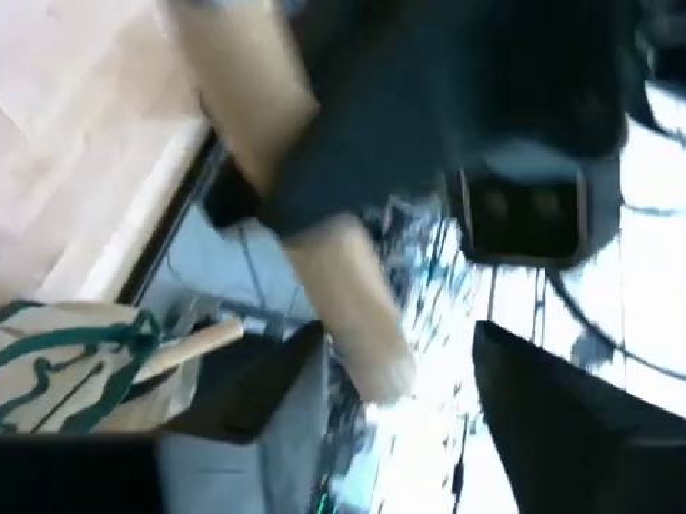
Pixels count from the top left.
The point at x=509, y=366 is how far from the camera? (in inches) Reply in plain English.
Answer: The range from the camera to the point at x=509, y=366 is 3.3 in.
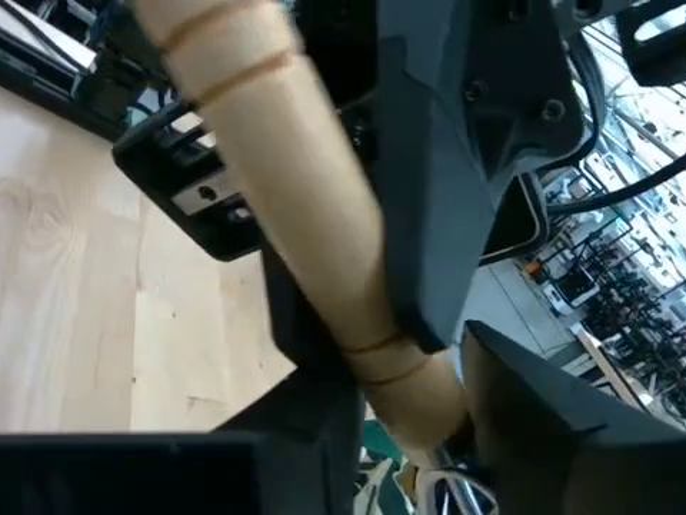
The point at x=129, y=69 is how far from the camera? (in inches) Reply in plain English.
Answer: The range from the camera to the point at x=129, y=69 is 20.2 in.
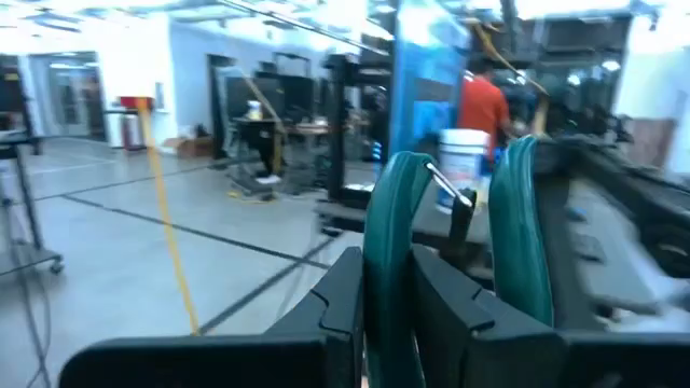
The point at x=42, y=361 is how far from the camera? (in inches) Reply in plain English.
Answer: The range from the camera to the point at x=42, y=361 is 65.2 in.
